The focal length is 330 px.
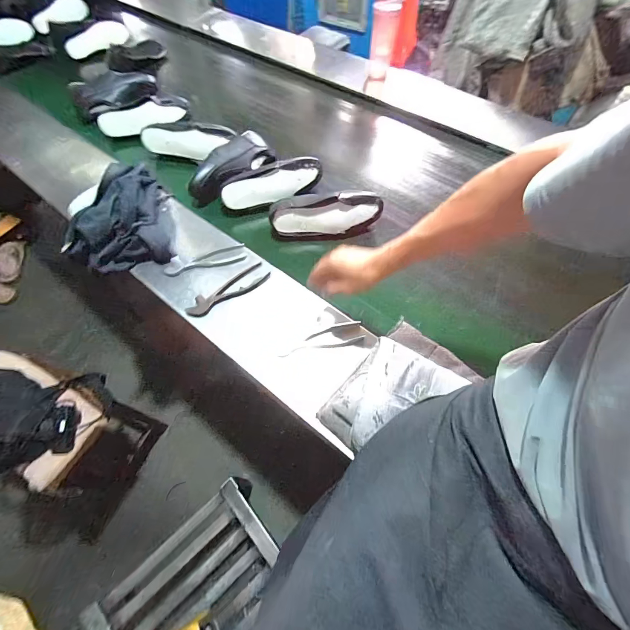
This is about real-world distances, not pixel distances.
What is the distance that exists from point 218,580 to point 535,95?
1.92 meters

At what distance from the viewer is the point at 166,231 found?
2.686 feet

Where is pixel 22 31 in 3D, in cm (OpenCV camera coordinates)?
(-128.6, -124.6, 142.8)

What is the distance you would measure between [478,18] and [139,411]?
2065mm

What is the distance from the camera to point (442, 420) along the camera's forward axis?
0.43 m

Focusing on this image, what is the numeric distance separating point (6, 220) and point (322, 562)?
7.277ft

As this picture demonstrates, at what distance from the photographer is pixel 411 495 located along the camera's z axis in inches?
15.47

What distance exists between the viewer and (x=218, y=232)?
814 mm

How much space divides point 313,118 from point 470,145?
53.5 cm

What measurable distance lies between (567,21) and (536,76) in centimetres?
15.1

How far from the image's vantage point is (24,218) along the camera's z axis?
5.685 feet

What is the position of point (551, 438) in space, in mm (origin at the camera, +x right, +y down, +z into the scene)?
(225, 118, 309)

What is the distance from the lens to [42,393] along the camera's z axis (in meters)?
0.89

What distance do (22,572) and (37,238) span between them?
156.3 cm

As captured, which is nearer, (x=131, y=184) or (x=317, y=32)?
(x=131, y=184)

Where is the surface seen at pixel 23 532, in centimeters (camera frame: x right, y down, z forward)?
(-98.9, 73.7, 110.3)

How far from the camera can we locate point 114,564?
3.457 feet

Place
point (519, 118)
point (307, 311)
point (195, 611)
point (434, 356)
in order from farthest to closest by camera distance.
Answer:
point (519, 118) > point (195, 611) > point (307, 311) > point (434, 356)

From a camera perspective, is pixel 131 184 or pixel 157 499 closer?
pixel 131 184

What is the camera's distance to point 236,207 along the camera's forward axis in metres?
0.88

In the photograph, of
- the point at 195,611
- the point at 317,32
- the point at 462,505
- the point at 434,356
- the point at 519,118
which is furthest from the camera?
the point at 317,32

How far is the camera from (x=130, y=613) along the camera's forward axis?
32.29 inches
